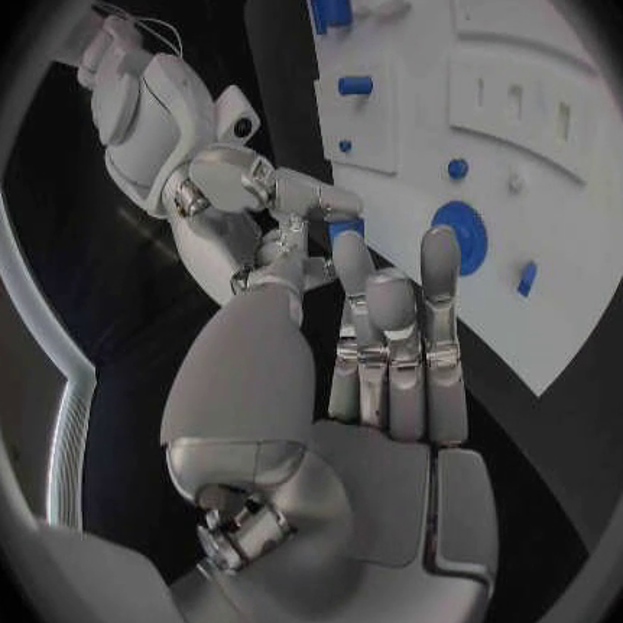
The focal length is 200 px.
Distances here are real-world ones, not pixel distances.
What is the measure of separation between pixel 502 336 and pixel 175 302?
1.419m

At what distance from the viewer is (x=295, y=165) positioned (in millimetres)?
435

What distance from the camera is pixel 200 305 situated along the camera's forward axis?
1.003m

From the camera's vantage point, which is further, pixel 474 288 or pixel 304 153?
pixel 304 153

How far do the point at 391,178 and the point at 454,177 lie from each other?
0.095 metres

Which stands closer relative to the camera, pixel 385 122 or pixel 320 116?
pixel 385 122

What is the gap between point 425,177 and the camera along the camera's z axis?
0.529ft

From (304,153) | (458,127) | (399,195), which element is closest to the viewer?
(458,127)

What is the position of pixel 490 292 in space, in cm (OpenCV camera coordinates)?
(17.3, -1.4, 14.2)

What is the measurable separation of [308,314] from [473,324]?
62.2cm

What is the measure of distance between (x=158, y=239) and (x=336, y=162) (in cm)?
110.1

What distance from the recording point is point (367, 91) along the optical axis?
0.148 m

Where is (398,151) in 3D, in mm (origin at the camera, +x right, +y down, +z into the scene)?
(92, -140, 174)

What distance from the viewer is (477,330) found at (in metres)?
0.171

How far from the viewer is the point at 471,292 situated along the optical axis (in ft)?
0.535

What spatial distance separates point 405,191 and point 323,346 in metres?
0.530

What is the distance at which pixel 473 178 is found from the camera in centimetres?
11.6

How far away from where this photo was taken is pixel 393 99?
13.9cm

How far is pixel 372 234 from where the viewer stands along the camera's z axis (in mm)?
288

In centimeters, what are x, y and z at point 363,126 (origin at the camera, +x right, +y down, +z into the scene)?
(5.8, -17.4, 18.7)

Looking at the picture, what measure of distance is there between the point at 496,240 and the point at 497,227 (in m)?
0.010

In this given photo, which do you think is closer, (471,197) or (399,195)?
(471,197)

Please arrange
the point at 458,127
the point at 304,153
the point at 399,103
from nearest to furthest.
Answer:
the point at 458,127, the point at 399,103, the point at 304,153
